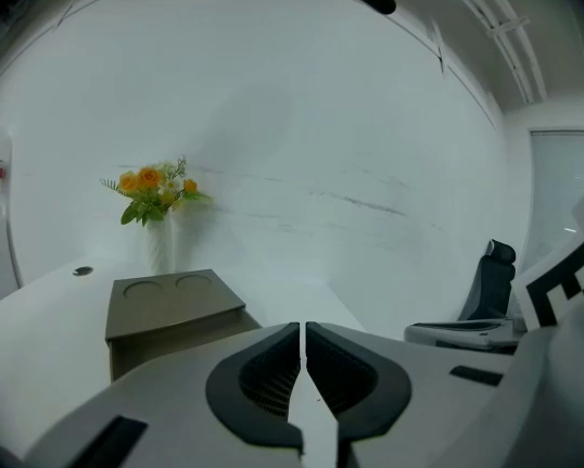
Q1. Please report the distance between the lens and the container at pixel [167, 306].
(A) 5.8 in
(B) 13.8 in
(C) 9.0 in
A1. C

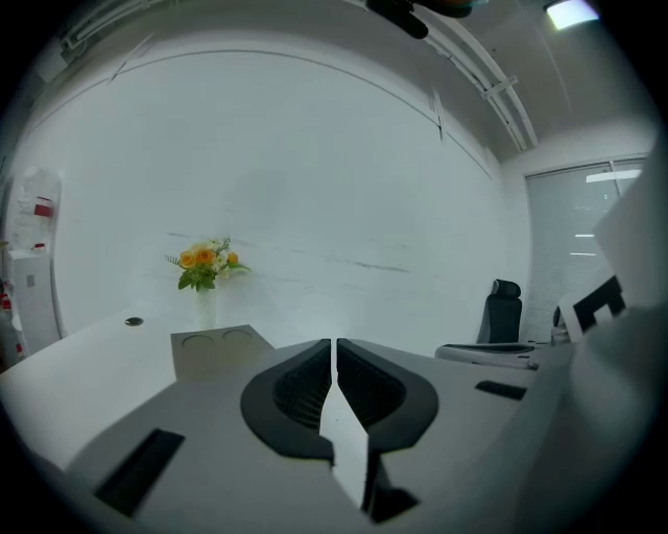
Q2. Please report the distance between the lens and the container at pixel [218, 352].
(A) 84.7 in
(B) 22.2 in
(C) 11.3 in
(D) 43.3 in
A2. C

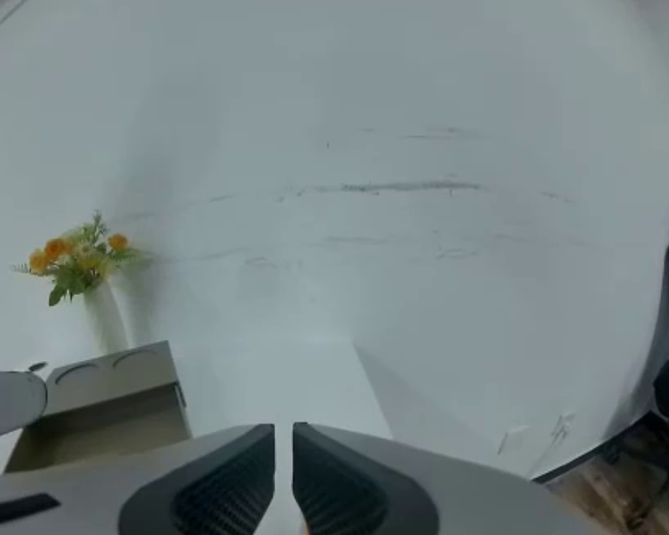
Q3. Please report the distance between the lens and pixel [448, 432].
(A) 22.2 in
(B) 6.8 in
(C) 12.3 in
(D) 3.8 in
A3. A

